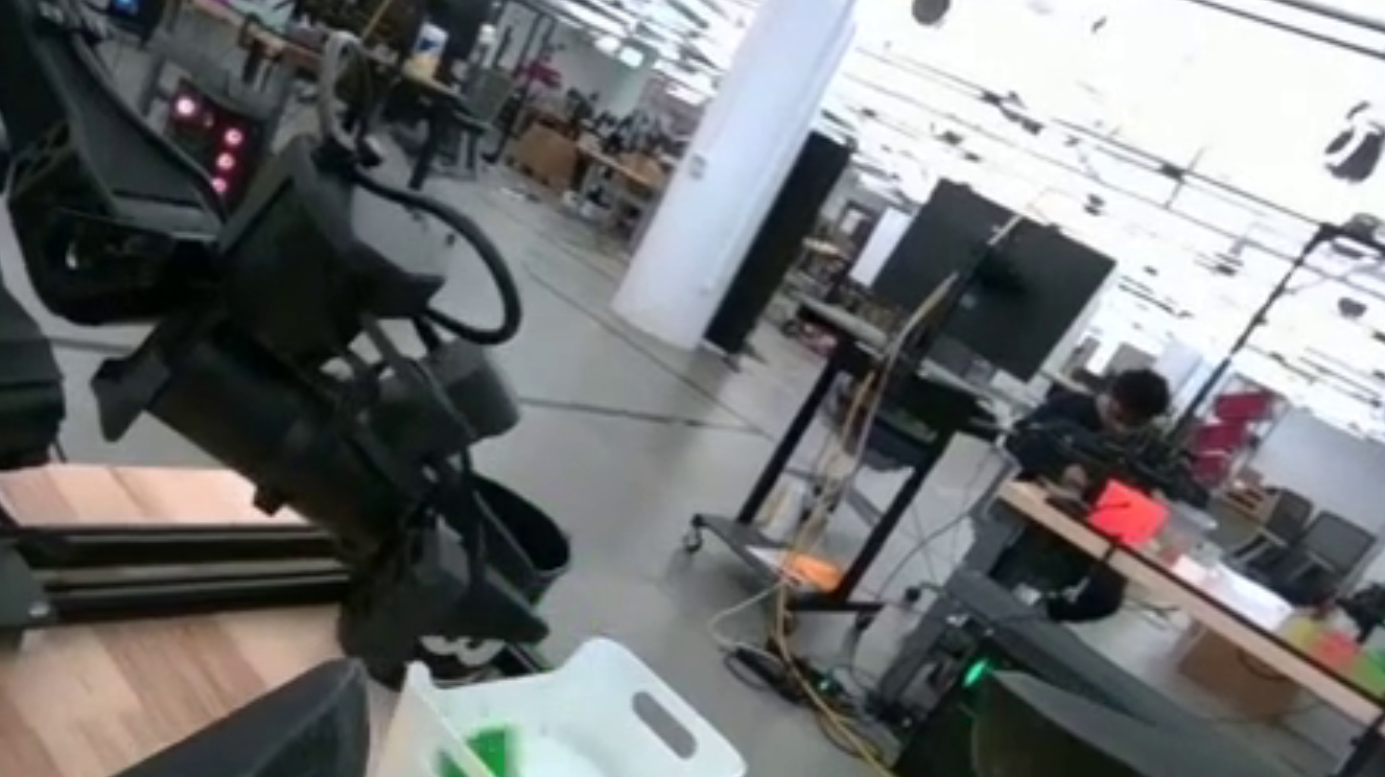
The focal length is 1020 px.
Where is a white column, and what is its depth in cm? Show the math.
Position in the image: (750, 136)
Opposite edges: (701, 127), (787, 172)
Apparent size = sqrt((787 - 701)^2 + (172 - 127)^2) = 97 px
Actual size: about 52.9 cm
Distance = focal length * actual size / apparent size = 1020 * 52.9 / 97 = 556.3 cm
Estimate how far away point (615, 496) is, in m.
4.005
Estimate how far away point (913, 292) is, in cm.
332.7
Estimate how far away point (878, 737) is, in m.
3.177
